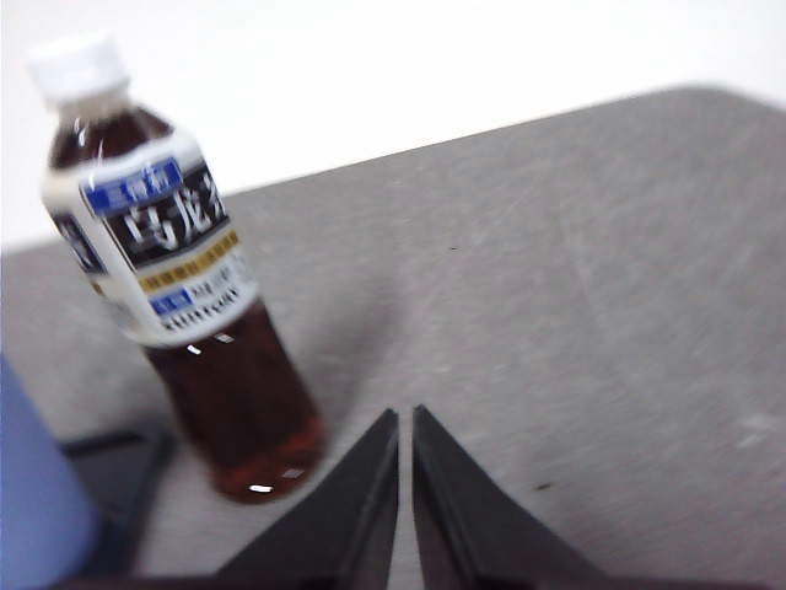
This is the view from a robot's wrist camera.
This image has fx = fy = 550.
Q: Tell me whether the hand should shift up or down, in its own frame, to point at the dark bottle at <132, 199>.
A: Up.
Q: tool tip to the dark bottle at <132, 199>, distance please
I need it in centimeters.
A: 13.5 centimeters.
